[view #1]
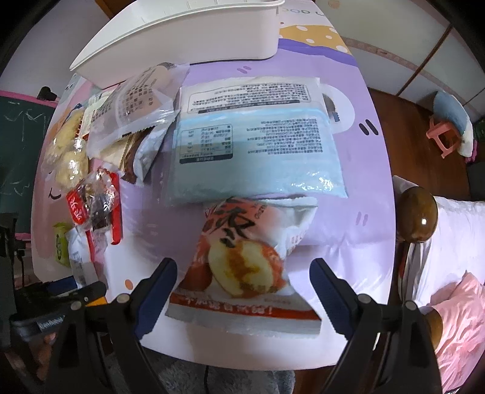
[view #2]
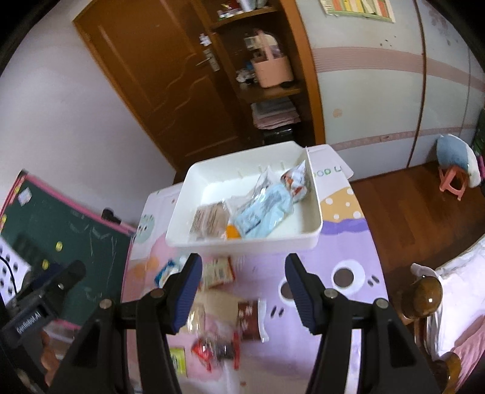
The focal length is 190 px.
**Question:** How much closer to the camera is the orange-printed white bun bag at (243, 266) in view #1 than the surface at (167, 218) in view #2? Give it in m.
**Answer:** 0.458

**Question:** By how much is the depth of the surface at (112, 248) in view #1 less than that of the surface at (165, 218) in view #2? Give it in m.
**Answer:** 0.381

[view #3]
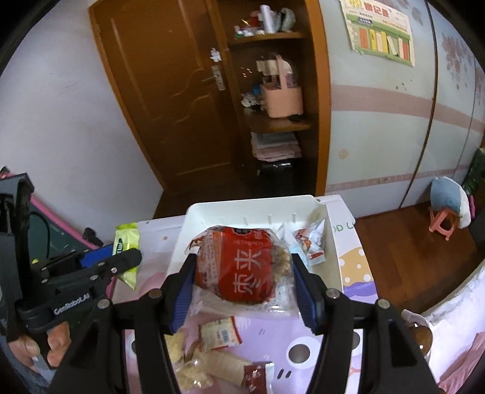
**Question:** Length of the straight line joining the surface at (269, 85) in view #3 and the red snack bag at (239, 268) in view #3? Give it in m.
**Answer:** 0.988

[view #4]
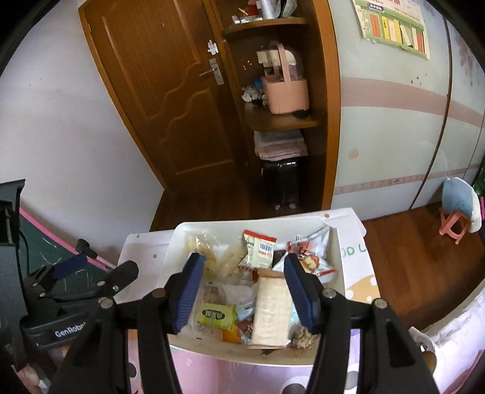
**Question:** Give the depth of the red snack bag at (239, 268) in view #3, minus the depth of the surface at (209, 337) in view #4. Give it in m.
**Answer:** -0.177

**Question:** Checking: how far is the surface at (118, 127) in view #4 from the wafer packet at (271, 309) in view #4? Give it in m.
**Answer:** 1.480

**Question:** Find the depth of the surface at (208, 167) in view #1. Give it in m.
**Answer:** 0.136

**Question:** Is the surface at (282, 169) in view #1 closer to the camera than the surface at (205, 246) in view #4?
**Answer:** Yes.

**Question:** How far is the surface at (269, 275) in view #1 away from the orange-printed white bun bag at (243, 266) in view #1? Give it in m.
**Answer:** 0.015

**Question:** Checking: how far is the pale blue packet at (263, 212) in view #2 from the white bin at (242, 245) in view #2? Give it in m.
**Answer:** 0.086

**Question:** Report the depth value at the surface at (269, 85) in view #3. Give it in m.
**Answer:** 0.807

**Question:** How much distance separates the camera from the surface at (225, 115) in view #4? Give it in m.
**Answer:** 1.180

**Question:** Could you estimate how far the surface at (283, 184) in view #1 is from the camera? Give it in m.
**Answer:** 0.126

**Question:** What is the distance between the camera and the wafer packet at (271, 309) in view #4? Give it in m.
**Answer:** 0.238

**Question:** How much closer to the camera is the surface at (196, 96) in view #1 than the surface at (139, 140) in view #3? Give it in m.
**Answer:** 1.165

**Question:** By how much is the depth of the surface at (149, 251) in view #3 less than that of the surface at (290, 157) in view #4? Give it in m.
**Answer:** 0.487

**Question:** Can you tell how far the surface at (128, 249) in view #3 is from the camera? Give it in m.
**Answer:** 0.159

